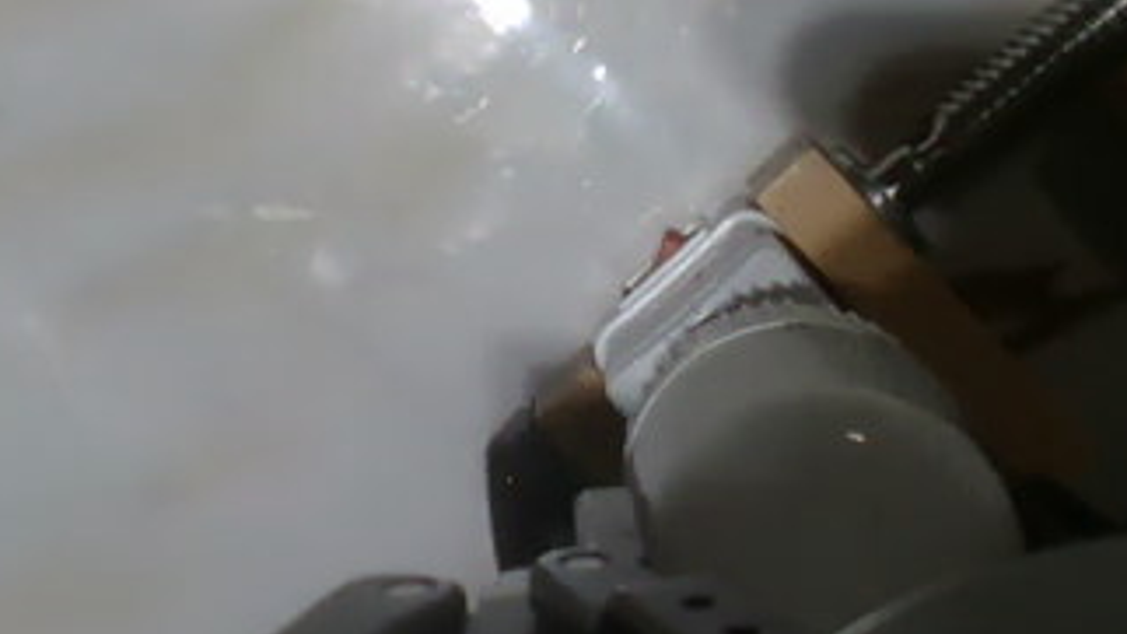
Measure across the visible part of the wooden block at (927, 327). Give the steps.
Actual size ~ 7.5 cm
Edge pixels: (780, 171), (1069, 476)
Apparent size = sqrt((1069 - 780)**2 + (476 - 171)**2) = 420 px
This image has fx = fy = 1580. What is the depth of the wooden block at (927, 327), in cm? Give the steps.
Distance = focal length * actual size / apparent size = 1580 * 7.5 / 420 = 28.2 cm
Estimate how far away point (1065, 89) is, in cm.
28.1
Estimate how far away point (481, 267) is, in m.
0.31
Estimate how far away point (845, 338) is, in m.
0.22
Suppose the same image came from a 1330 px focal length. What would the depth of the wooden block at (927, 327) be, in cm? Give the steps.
Distance = focal length * actual size / apparent size = 1330 * 7.5 / 420 = 23.8 cm
